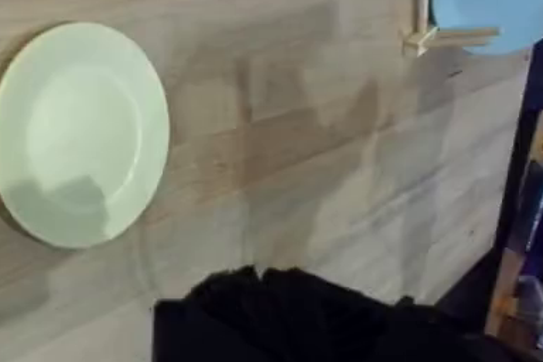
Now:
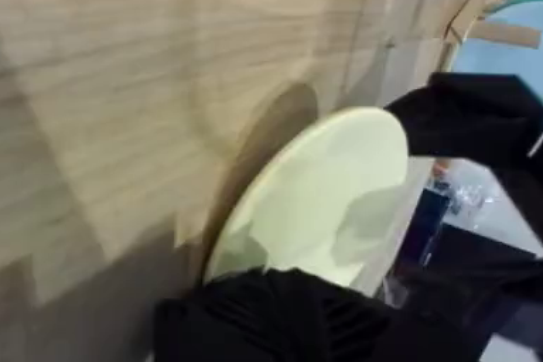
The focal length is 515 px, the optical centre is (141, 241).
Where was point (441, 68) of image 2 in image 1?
[418, 14]
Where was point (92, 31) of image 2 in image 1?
out of view
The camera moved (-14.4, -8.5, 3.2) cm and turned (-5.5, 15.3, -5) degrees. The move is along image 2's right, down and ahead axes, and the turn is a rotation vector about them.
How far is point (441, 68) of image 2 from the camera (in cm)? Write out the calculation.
Same point in image 1: (418, 14)
Lens distortion: small
With the camera's turn undone = (418, 14) rotated by (5.5, -15.3, 5) degrees = (286, -2)
Shift in x = 286 - 441 = -155 px
Pixels from centre = 286 - 141 = 145 px
Depth = (focal length · move right - pixels from centre · move ahead) / shift = (515 · (-14.4) - 145 · 3.2) / (-155) = (-7416 - 464) / (-155) = -7880 / (-155) = 50.8 cm
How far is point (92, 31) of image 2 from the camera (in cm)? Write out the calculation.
Same point in image 1: out of view, so can't triangulate
Depth ≈ 9.6 cm
